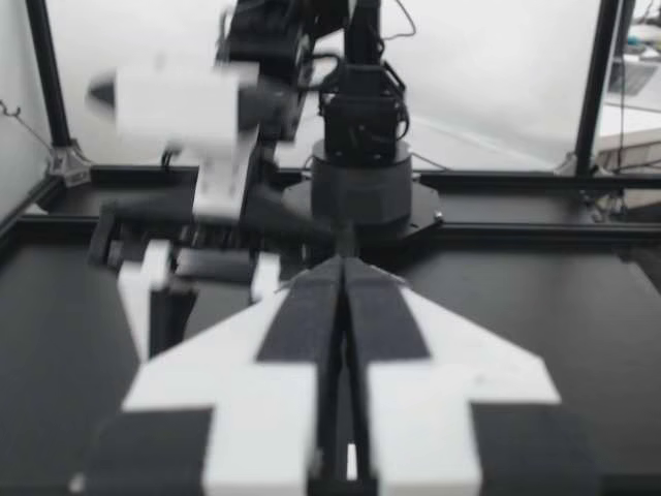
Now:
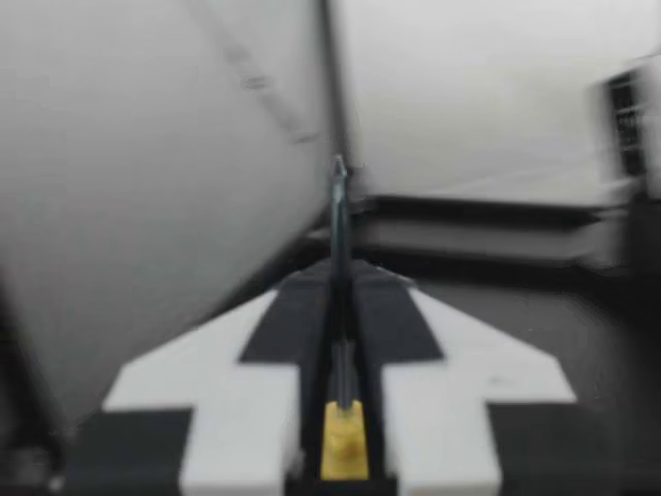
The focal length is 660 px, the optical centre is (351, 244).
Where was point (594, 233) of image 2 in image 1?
[295, 192]
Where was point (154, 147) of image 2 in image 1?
out of view
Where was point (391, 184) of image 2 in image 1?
[110, 154]
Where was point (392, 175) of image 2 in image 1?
[110, 145]
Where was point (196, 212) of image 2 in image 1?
out of view
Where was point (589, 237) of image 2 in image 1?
[291, 196]
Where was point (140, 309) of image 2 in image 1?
out of view
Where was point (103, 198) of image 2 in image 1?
out of view
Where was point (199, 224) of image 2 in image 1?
out of view
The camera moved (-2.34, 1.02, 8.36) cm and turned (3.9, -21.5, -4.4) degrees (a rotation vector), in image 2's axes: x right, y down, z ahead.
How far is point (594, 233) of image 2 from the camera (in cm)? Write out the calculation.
Match in image 1: (295, 192)
Lens distortion: small
Corrected for the turn = (295, 192) rotated by (-3.9, 21.5, 4.4) degrees = (551, 242)
Shift in x = 551 − 594 = -43 px
Pixels from centre = 551 − 351 = 200 px
Depth = (focal length × move right − pixels from centre × move ahead) / shift = (660 × (-2.34) − 200 × 8.36) / (-43) = (-1544.4 − 1672) / (-43) = -3216.4 / (-43) = 74.8 cm
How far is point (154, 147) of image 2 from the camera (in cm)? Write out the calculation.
Match in image 1: out of view, so can't triangulate
Depth by eye ≈ 51.9 cm
